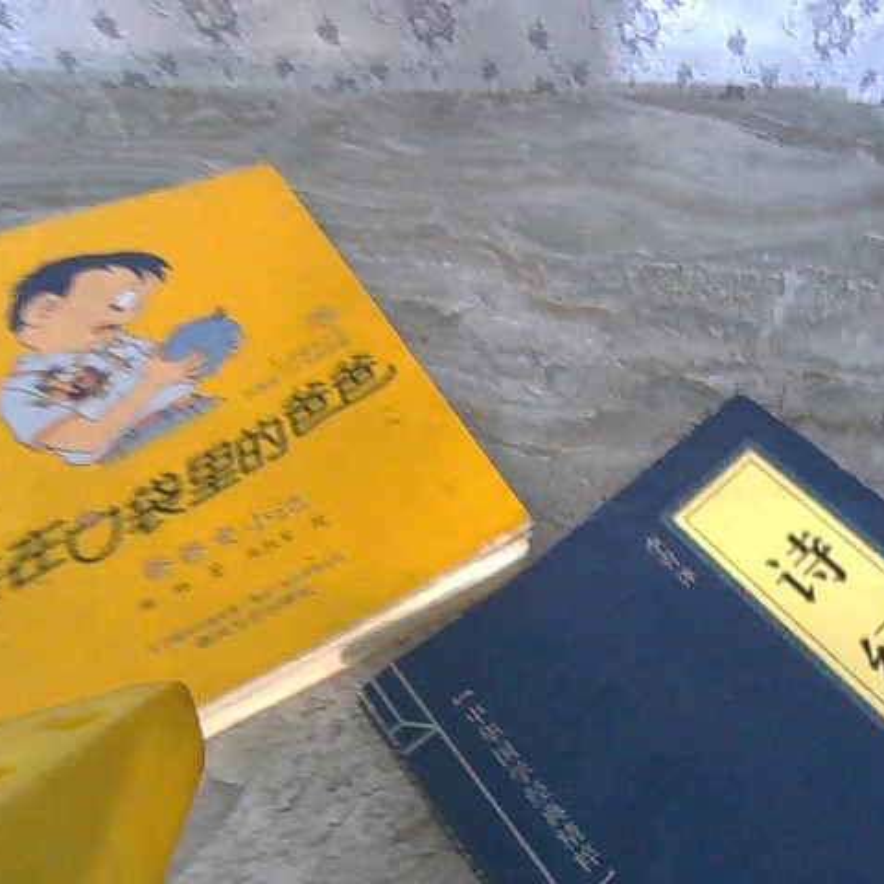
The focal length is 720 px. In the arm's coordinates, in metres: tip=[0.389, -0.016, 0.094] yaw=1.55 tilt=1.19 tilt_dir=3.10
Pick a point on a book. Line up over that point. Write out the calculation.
Book: pixel (221, 487)
Going straight down, the gripper lands at: (540, 849)
Gap right in the picture ~ -0.085 m
Gap up in the picture ~ 0.084 m
Picture right, in the arm's axes = (cos(yaw), sin(yaw)) = (cos(1.55), sin(1.55)) = (0.021, 1.000)
Picture up, in the arm's axes = (-sin(yaw), cos(yaw)) = (-1.000, 0.021)
Move = gap right * picture right + gap up * picture up = -0.085 * (0.021, 1.000) + 0.084 * (-1.000, 0.021) = (-0.086, -0.083) m
Goal = tip + move = (0.389, -0.016) + (-0.086, -0.083) = (0.303, -0.099) m
Distance to move = sqrt((-0.086)**2 + (-0.083)**2) = 0.120 m
Already lined up (within 0.02 m)? 0.120 >= 0.02, so no
